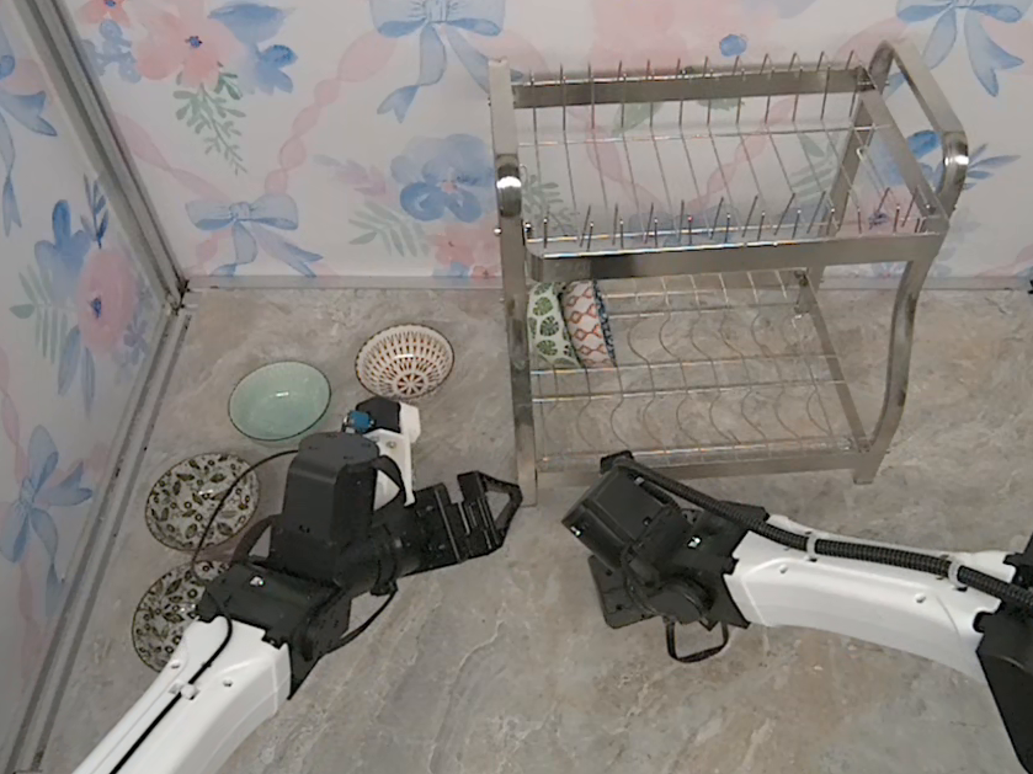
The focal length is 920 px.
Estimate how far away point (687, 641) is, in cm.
92.0
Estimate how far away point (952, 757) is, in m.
0.85
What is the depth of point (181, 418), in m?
1.09
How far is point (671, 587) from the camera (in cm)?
64.7
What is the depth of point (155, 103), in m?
1.05
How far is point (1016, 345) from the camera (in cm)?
117.6
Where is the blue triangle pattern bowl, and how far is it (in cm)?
(580, 302), 103.7 cm
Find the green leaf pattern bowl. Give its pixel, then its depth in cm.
(549, 343), 103.4 cm
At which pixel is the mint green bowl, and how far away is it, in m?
(280, 401), 1.074 m
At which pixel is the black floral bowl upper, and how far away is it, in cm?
(198, 501), 100.2 cm
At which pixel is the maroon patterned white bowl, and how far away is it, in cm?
(406, 359), 112.8 cm
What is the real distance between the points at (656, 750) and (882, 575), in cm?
39.6
